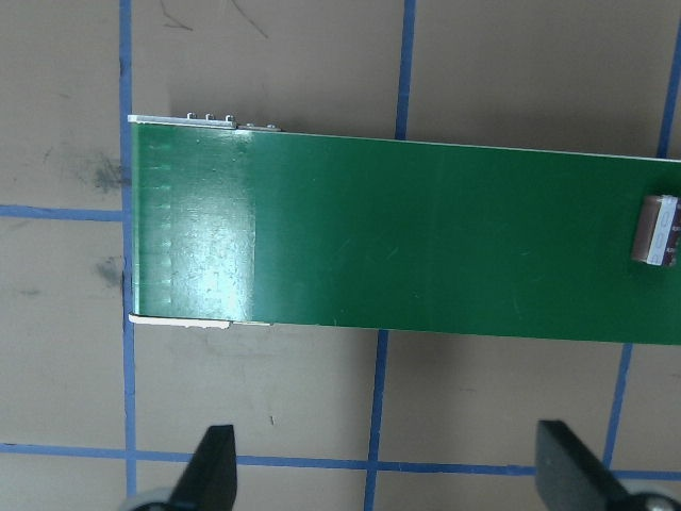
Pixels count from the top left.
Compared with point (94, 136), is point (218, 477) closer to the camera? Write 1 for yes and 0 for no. 1
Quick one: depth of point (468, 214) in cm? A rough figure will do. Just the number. 39
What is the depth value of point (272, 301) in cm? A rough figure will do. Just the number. 40
